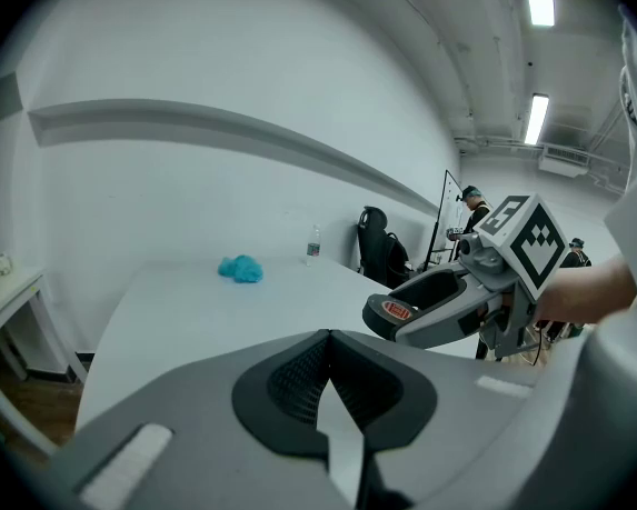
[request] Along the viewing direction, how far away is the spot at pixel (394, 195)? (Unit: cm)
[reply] 174.1 cm.
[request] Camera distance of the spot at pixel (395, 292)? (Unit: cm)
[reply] 20.9 cm.
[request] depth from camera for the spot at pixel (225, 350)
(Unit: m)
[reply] 0.308 m.
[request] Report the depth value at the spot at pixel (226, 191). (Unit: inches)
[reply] 32.3 in.
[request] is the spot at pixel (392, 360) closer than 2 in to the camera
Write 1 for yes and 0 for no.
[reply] 0
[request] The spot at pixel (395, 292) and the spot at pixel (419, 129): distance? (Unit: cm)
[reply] 235.4 cm.
